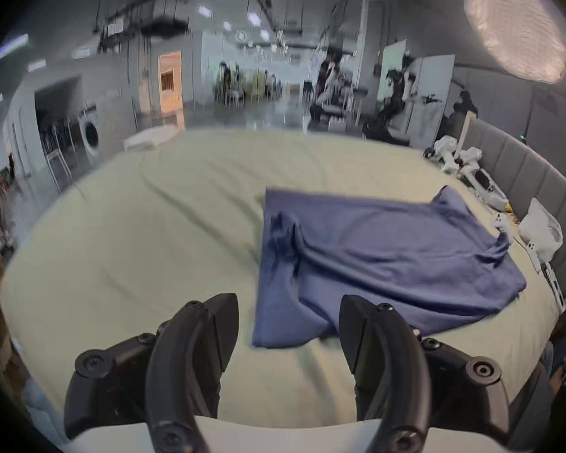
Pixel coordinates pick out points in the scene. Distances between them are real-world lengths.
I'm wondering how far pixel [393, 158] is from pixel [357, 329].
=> 78.7cm.
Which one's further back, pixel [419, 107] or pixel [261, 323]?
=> Pixel [419, 107].
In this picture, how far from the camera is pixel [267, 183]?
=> 41.6cm.
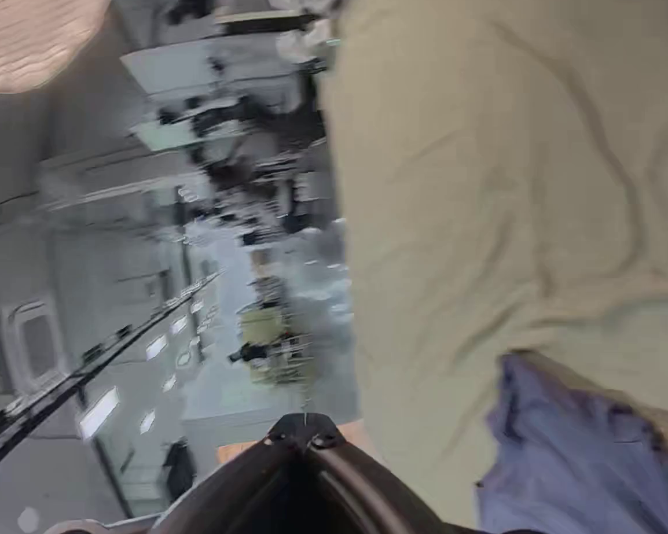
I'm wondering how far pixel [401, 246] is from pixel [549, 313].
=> 37.1cm.
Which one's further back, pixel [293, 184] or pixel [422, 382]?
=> Pixel [293, 184].
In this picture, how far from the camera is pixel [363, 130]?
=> 69.8cm.
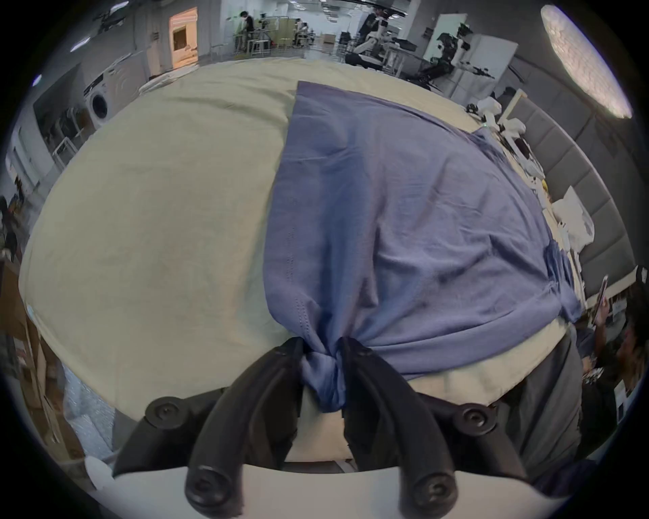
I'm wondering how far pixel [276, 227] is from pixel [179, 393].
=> 14.4cm.
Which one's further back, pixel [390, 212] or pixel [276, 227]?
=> Pixel [390, 212].
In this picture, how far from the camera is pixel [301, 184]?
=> 16.2cm.
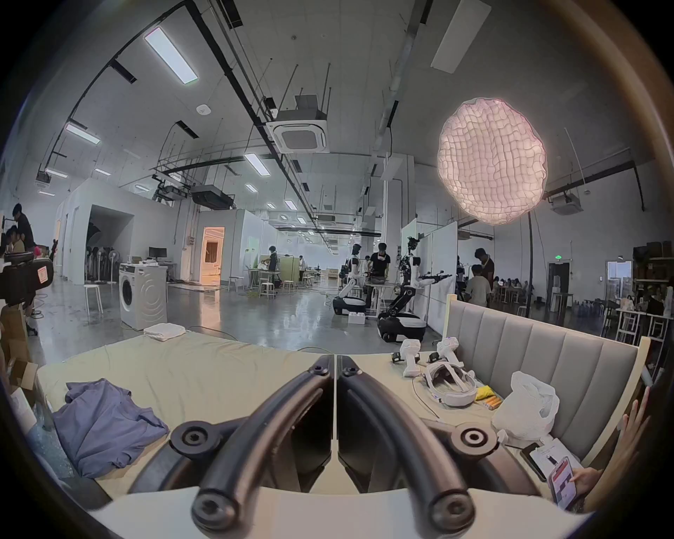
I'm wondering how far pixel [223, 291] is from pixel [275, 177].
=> 455.6cm.
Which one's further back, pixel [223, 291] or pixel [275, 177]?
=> Pixel [275, 177].
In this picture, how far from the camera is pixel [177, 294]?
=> 427.4cm.
